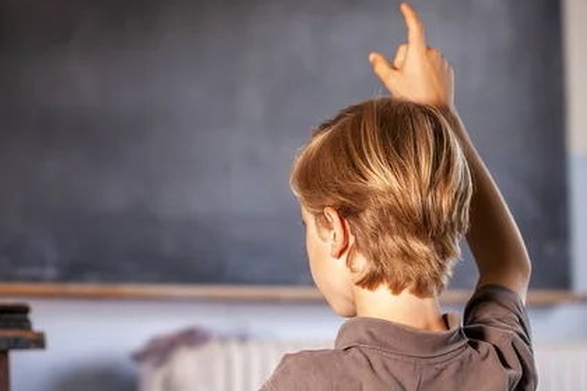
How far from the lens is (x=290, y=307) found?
11.3ft

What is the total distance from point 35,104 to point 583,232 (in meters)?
1.89

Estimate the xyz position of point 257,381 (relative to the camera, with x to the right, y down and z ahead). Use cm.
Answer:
(-10, 53, 320)

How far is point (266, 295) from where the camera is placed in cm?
333

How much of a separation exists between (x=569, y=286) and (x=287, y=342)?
1053mm

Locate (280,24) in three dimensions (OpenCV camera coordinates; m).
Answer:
(-0.04, -0.53, 3.53)

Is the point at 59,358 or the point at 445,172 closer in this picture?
the point at 445,172

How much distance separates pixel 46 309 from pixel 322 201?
2.22 m

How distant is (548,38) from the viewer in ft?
12.6

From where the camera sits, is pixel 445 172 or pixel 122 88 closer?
pixel 445 172

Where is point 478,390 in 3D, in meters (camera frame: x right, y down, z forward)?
(0.16, 0.16, 0.95)

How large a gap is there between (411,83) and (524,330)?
0.26 metres

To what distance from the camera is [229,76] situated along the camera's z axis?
3.43 metres

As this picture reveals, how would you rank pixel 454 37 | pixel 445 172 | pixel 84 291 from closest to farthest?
pixel 445 172 → pixel 84 291 → pixel 454 37

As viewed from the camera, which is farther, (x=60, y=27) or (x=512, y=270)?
(x=60, y=27)

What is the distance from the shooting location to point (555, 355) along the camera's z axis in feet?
11.6

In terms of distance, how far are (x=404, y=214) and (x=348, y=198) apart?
0.05 meters

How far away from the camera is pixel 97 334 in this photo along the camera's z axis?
3.19 m

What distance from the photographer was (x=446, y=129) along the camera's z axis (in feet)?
3.35

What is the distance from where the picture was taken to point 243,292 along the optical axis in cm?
330

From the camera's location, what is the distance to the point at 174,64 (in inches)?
132

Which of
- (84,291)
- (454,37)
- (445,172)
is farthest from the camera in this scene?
(454,37)

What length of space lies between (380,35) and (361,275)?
271 cm
